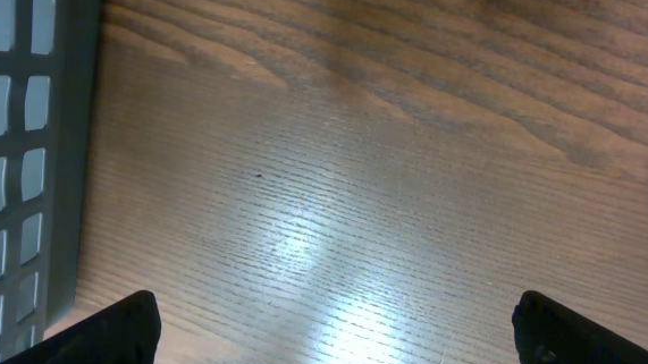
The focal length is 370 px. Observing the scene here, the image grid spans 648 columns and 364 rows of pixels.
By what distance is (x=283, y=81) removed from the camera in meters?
0.21

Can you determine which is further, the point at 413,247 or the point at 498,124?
the point at 413,247

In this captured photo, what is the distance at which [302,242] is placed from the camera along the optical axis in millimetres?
234

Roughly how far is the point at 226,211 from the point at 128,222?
2.74 inches

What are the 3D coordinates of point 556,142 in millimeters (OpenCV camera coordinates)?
(129, -22, 199)

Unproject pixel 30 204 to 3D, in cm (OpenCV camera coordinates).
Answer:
(-14.9, 1.1, 18.9)

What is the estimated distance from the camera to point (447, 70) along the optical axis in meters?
0.20

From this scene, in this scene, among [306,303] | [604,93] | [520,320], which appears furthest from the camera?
[306,303]

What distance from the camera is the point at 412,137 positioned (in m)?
0.21

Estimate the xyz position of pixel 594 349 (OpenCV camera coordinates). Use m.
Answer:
(0.049, 0.031, 0.065)

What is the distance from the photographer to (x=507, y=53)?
192 mm

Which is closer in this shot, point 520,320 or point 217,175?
point 520,320

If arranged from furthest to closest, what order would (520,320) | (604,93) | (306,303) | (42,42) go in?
(306,303) → (604,93) → (42,42) → (520,320)

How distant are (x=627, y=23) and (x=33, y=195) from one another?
0.31 m

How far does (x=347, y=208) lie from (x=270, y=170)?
52 mm

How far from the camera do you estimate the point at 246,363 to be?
263 mm

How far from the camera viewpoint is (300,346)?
253 millimetres

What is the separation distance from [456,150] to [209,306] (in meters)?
0.19

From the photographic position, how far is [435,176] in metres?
0.21

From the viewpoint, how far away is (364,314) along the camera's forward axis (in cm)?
24.1

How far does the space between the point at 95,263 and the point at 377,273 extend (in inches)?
7.67

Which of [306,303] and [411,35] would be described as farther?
[306,303]

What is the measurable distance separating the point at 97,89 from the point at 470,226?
9.51 inches
